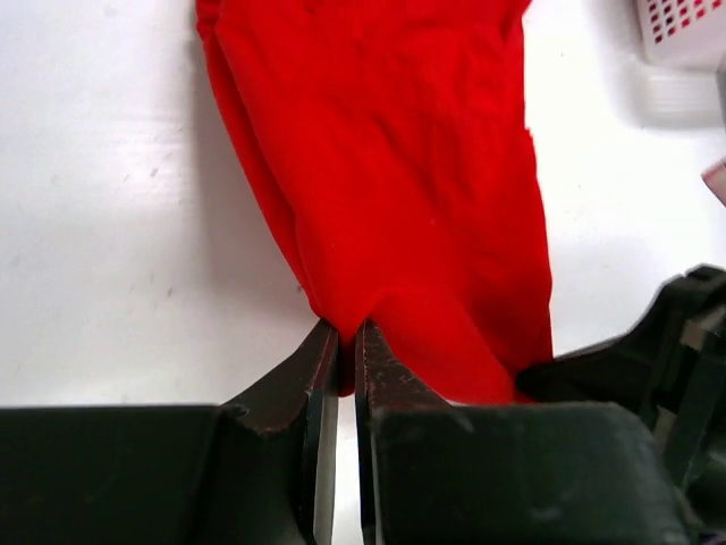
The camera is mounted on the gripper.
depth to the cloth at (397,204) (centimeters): 28
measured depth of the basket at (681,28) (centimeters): 41
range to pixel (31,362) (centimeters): 20
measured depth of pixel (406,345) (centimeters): 22
